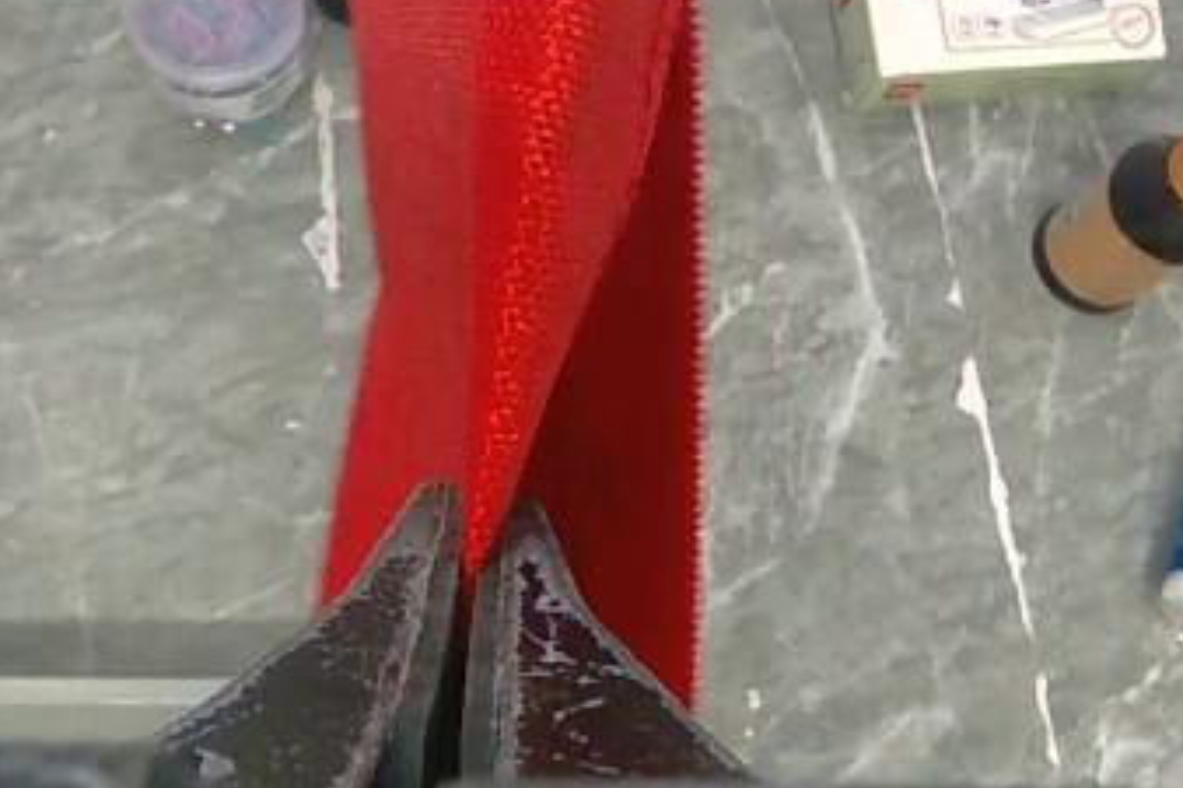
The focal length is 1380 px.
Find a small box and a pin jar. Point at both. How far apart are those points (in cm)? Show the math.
Small box: pixel (999, 15), depth ≈ 49.5 cm
Pin jar: pixel (215, 12), depth ≈ 45.0 cm
Gap across the image ≈ 27.3 cm
Depth gap = 49.5 - 45.0 = 4.5 cm
Distance = √(gap across the image² + depth gap²) = √(27.3² + 4.5²) = 27.7 cm
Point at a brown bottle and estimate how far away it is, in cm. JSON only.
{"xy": [1149, 215], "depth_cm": 44.2}
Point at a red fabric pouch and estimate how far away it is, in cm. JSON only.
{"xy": [519, 99], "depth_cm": 11.9}
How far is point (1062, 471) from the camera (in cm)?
49.1
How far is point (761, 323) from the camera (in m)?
0.494
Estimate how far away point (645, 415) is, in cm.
16.7
